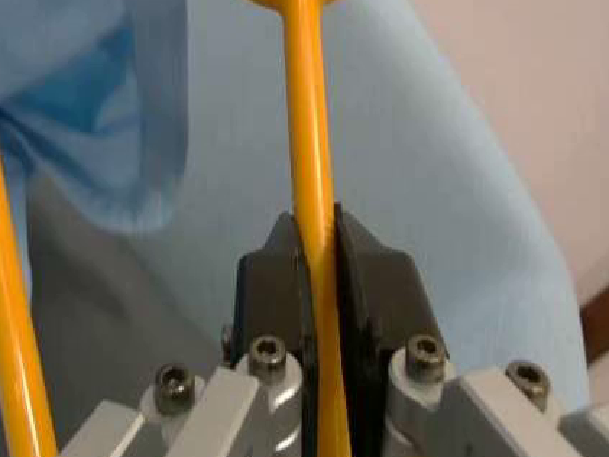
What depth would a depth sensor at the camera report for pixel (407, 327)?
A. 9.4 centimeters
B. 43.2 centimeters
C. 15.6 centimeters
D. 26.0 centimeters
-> A. 9.4 centimeters
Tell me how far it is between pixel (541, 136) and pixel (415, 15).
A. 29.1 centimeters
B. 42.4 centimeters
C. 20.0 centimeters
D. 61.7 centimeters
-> C. 20.0 centimeters
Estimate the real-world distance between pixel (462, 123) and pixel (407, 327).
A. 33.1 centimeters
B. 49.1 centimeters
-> B. 49.1 centimeters
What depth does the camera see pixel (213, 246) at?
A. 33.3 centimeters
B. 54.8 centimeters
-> B. 54.8 centimeters
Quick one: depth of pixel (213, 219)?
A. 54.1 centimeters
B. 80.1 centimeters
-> A. 54.1 centimeters
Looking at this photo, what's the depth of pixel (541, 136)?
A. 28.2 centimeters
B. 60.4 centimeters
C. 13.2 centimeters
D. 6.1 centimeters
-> B. 60.4 centimeters
